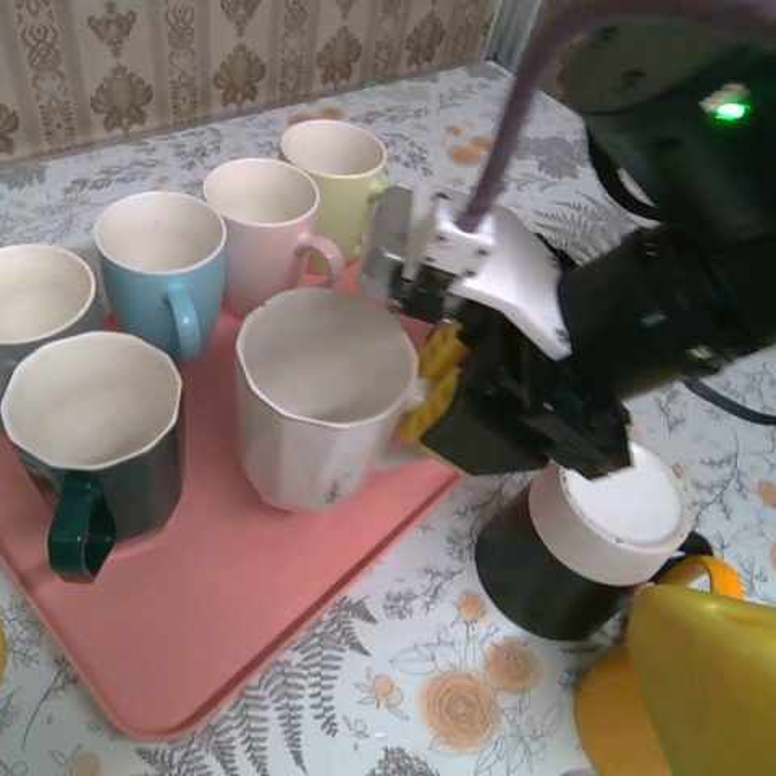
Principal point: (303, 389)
Find the displacement vector from the gripper fingertips to the mug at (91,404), in cm, with components along the camera axes, x right, y down, z forward. (-11.4, -2.6, 24.0)
Find x, y, z, in cm, such that the handle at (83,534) is at the fingertip point plus (x, y, z) along the camera axes x right, y down, z forward. (-9.7, 2.9, 17.8)
